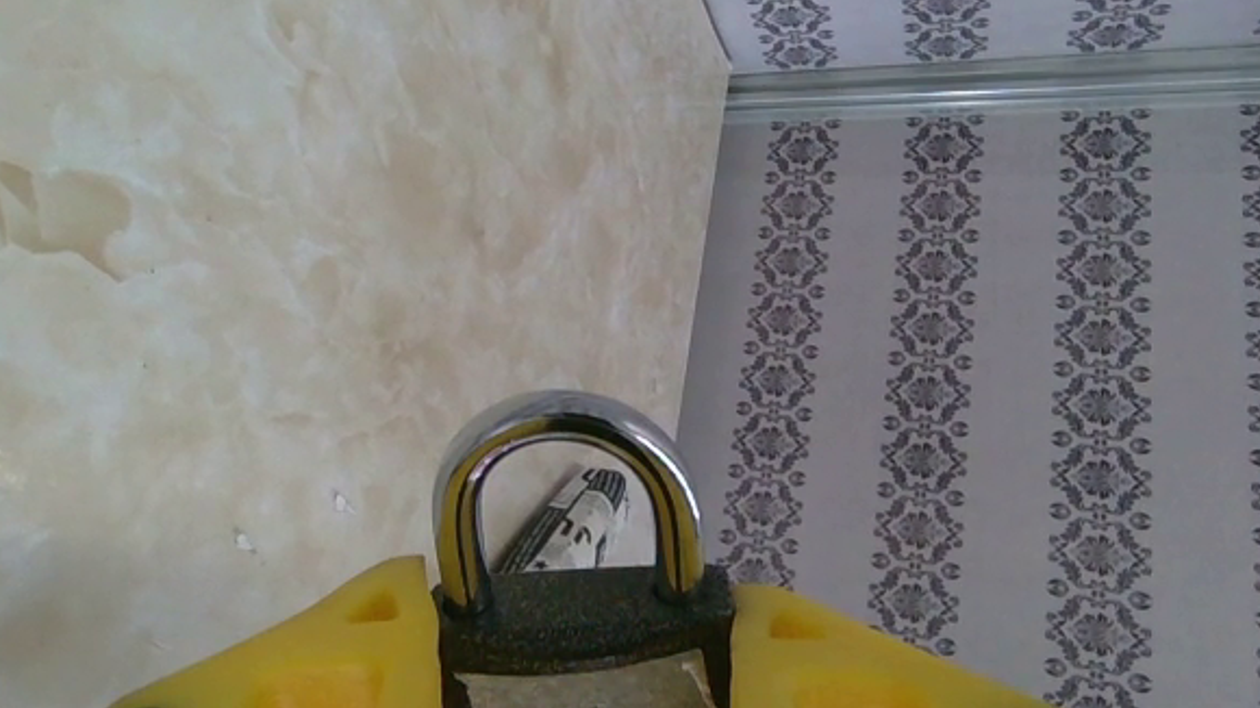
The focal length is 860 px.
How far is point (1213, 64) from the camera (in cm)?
72.0
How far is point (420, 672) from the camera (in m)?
0.071
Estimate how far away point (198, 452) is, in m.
0.281
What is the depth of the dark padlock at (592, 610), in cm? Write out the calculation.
Actual span ≈ 2.9 cm
Edges: (439, 610), (733, 610)
Span in the image = 733 − 439 = 294 px
Distance = focal length × actual span / span in the image = 860 × 2.9 / 294 = 8.5 cm
